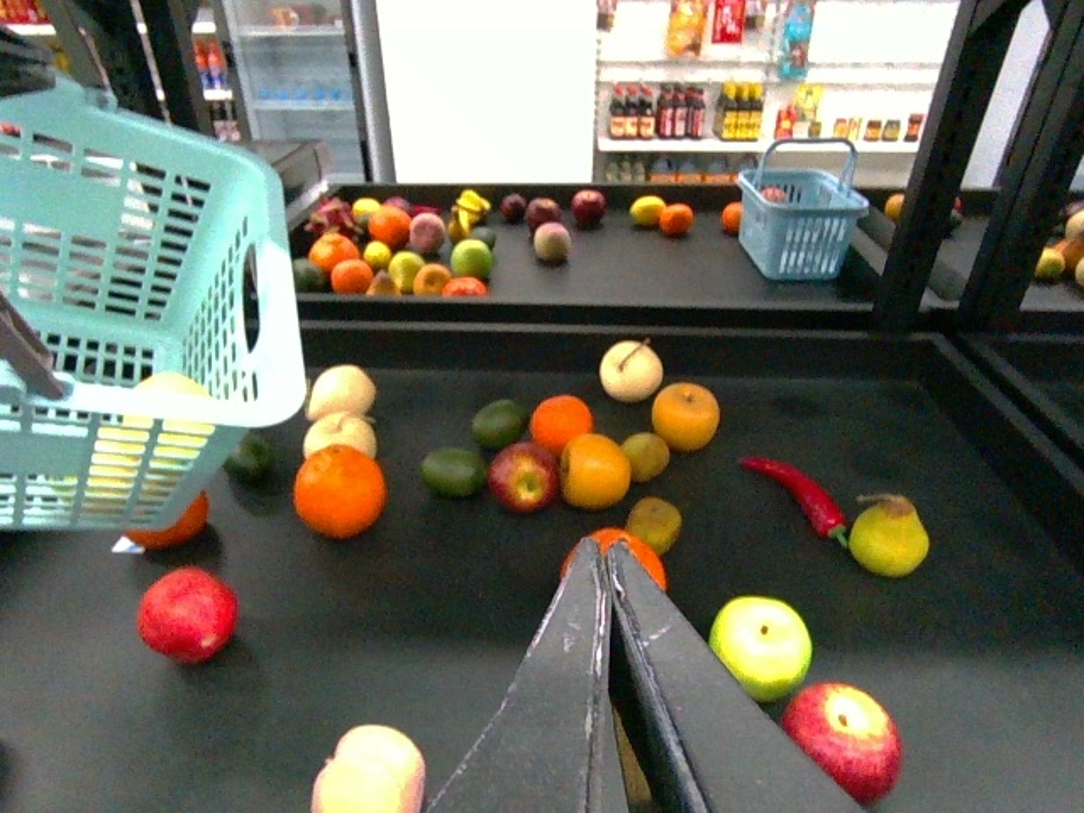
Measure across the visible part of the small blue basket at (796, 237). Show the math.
Physical span ≈ 24.8 cm
Edge pixels: (744, 210), (866, 210)
Span in pixels = 866 - 744 = 122 px
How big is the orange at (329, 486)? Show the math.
Physical span ≈ 9.6 cm
Edge pixels: (298, 471), (379, 512)
Span in pixels = sqrt((379 - 298)^2 + (512 - 471)^2) = 91 px
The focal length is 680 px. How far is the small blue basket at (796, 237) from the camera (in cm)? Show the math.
Distance = focal length * physical span / span in pixels = 680 * 24.8 / 122 = 138.2 cm
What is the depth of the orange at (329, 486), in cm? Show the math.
Distance = focal length * physical span / span in pixels = 680 * 9.6 / 91 = 71.7 cm
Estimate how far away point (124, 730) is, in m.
0.553
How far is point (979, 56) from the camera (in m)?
0.847
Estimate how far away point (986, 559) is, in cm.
71.0
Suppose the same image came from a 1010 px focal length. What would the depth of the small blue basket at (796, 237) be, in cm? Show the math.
Distance = focal length * physical span / span in pixels = 1010 * 24.8 / 122 = 205.3 cm
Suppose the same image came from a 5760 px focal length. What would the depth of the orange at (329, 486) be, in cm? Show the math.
Distance = focal length * physical span / span in pixels = 5760 * 9.6 / 91 = 607.6 cm
